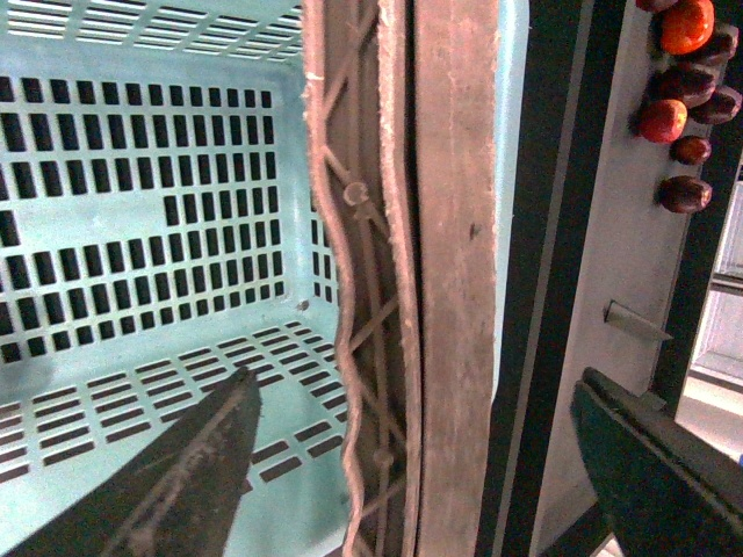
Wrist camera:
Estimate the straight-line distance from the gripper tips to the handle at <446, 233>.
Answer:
3.7 centimetres
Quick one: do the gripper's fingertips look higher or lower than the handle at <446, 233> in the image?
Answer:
lower
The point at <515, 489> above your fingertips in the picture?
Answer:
no
